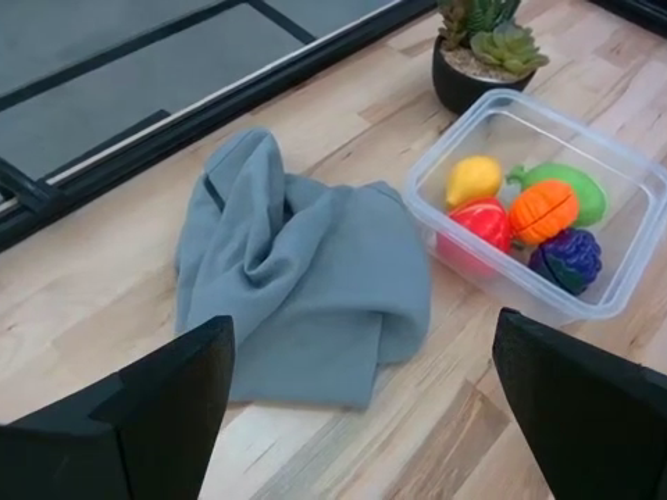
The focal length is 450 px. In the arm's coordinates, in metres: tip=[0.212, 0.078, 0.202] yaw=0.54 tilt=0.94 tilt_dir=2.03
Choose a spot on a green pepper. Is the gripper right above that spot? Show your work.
Green pepper: pixel (548, 171)
Spot straight below the gripper: (297, 470)
Error right in the image ≈ 0.199 m
Error up in the image ≈ 0.223 m
Image right, in the arm's axes = (cos(yaw), sin(yaw)) = (cos(0.54), sin(0.54)) = (0.858, 0.514)
Image up, in the arm's axes = (-sin(yaw), cos(yaw)) = (-0.514, 0.858)
Move = error right × image right + error up × image up = 0.199 × (0.858, 0.514) + 0.223 × (-0.514, 0.858) = (0.056, 0.294) m
New position = tip + move = (0.212, 0.078) + (0.056, 0.294) = (0.268, 0.372) m
Length of the move = √(0.056² + 0.294²) = 0.299 m
Lined up (within 0.02 m)? 0.299 ≥ 0.02, so no
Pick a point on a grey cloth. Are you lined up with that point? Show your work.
Grey cloth: pixel (302, 256)
Spot straight below the gripper: (297, 470)
Error right in the image ≈ -0.006 m
Error up in the image ≈ 0.117 m
Image right, in the arm's axes = (cos(yaw), sin(yaw)) = (cos(0.54), sin(0.54)) = (0.858, 0.514)
Image up, in the arm's axes = (-sin(yaw), cos(yaw)) = (-0.514, 0.858)
Move = error right × image right + error up × image up = -0.006 × (0.858, 0.514) + 0.117 × (-0.514, 0.858) = (-0.065, 0.097) m
New position = tip + move = (0.212, 0.078) + (-0.065, 0.097) = (0.147, 0.175) m
Length of the move = √((-0.065)² + 0.097²) = 0.117 m
Lined up (within 0.02 m)? 0.117 ≥ 0.02, so no
